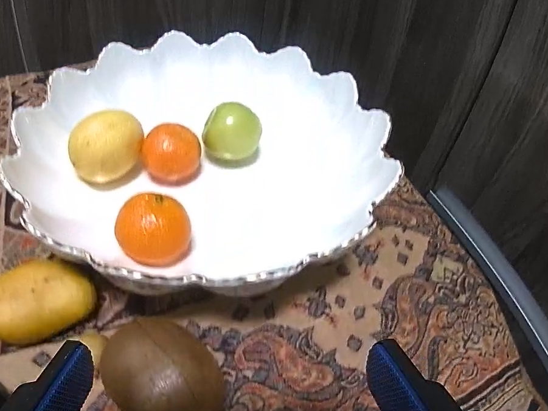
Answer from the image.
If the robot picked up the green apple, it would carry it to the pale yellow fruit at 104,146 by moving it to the left in the frame.
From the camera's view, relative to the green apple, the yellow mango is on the left.
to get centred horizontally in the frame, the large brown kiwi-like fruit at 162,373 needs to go right.
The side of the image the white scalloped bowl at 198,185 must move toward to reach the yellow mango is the left.
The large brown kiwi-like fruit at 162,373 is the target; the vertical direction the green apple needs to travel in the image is down.
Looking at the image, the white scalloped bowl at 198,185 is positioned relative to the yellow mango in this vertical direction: up.
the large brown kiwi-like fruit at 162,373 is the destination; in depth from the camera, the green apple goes closer
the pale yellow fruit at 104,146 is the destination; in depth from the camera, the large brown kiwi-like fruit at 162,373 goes farther
